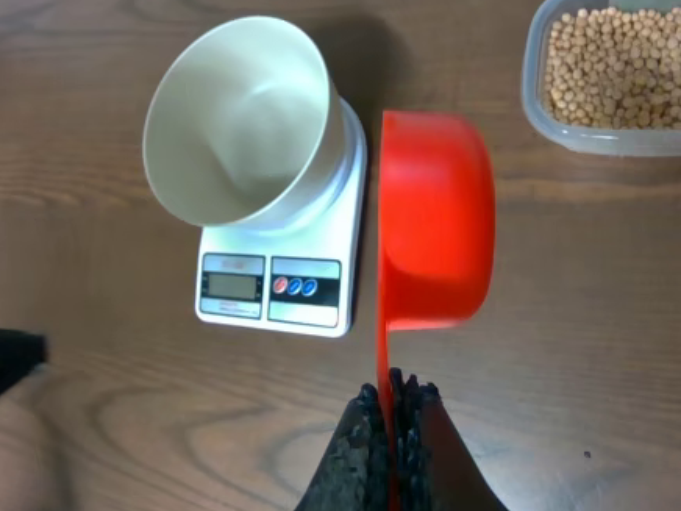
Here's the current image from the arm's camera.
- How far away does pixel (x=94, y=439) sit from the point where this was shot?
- Roughly 522 millimetres.
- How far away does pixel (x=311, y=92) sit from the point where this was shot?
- Roughly 428 millimetres.
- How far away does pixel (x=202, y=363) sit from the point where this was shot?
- Roughly 483 millimetres.
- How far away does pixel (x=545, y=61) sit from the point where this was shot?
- Roughly 331 millimetres.
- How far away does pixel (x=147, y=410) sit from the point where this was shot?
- Roughly 500 millimetres.
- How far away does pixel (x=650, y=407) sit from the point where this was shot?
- Roughly 323 millimetres.
